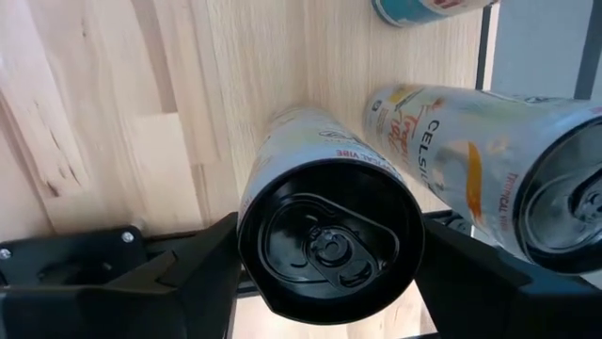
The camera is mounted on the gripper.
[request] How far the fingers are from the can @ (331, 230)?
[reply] 0.019 metres
